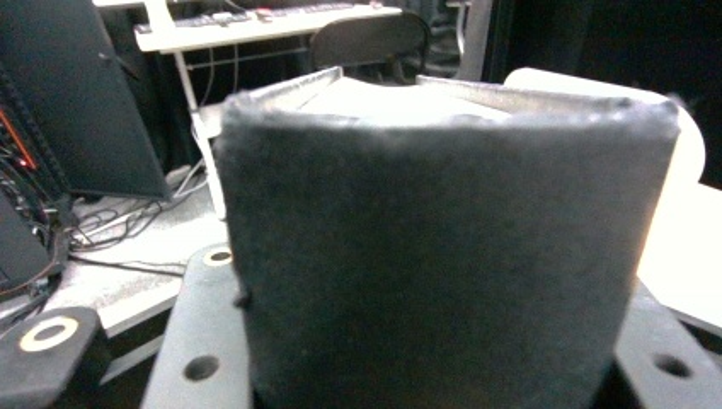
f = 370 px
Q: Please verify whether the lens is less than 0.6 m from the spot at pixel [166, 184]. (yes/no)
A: no
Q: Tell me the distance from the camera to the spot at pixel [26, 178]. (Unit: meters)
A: 1.34 m
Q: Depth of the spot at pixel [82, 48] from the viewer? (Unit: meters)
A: 1.23 m
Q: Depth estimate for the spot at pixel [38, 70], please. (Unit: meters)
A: 1.30 m
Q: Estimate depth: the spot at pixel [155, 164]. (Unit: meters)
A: 1.45 m
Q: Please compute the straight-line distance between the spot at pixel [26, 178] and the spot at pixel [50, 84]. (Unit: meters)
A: 0.35 m
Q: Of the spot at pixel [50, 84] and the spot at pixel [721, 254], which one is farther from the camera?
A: the spot at pixel [50, 84]
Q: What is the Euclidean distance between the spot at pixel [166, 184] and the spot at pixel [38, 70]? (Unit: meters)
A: 0.56 m
